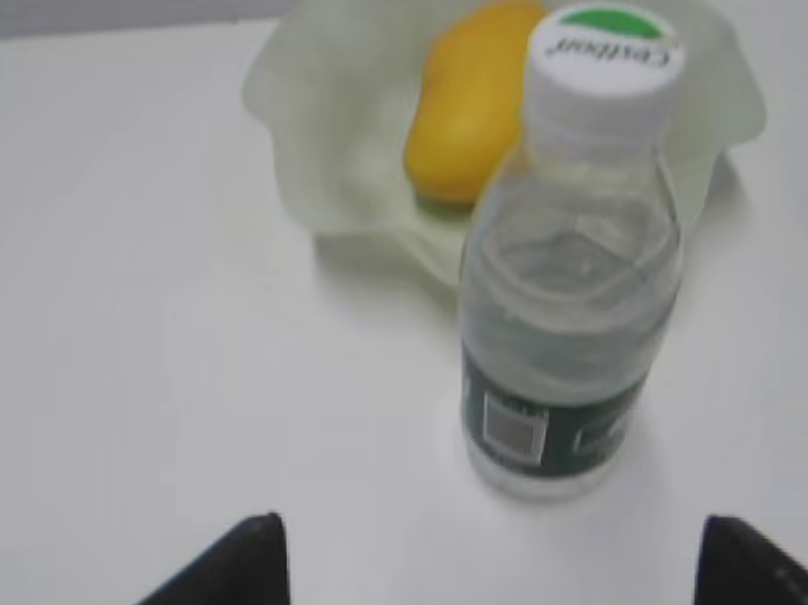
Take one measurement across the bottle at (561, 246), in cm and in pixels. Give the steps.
Actual span: about 5.4 cm
Edge pixels: (473, 219), (678, 283)
Span in the image = sqrt((678 - 473)^2 + (283 - 219)^2) = 215 px
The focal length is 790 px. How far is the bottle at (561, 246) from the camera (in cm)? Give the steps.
Depth = focal length * actual span / span in the image = 790 * 5.4 / 215 = 19.8 cm
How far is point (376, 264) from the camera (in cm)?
34.3
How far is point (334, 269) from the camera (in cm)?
34.2
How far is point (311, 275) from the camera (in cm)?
34.0
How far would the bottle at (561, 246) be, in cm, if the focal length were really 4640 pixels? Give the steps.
Depth = focal length * actual span / span in the image = 4640 * 5.4 / 215 = 116.5 cm
